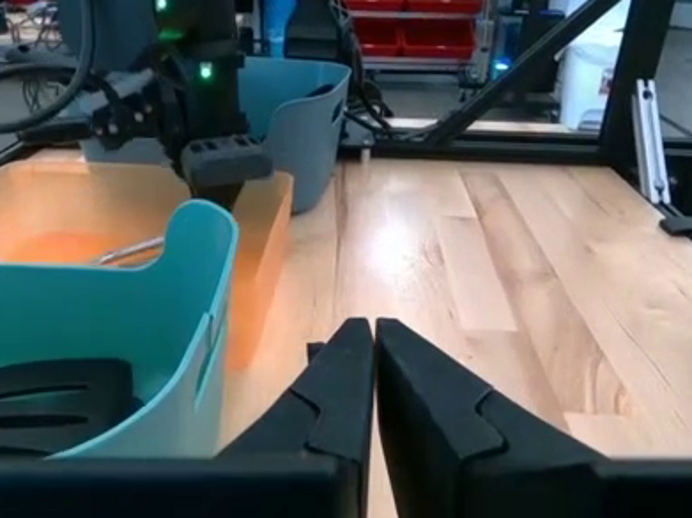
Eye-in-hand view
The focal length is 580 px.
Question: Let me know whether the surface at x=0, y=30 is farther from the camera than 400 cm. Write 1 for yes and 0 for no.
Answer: 0

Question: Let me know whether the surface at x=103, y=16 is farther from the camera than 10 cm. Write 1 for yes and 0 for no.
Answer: 1

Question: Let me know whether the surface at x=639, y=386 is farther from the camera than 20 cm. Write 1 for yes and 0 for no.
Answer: 1

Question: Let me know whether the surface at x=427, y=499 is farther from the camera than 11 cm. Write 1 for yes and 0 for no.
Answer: 0

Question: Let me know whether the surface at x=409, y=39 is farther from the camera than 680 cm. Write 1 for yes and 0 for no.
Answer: 0

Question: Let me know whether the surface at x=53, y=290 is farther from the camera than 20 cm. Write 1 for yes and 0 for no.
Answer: 1

